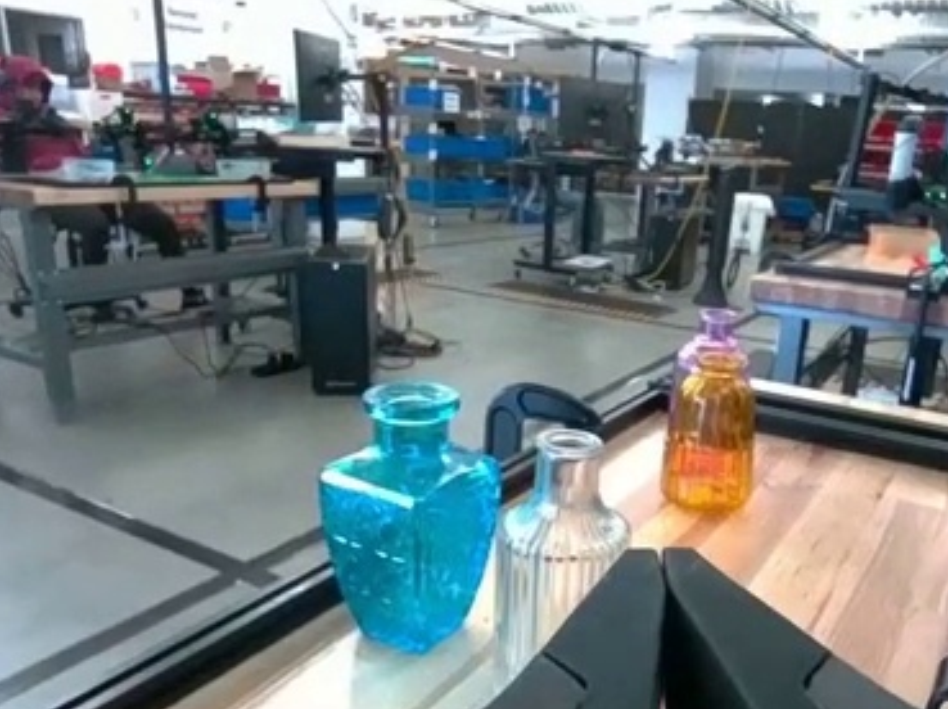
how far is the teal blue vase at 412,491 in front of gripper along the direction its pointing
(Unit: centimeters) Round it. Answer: 26 cm
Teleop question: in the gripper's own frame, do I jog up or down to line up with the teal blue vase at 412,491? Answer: Down
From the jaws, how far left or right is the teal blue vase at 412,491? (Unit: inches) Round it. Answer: Left by 4 in
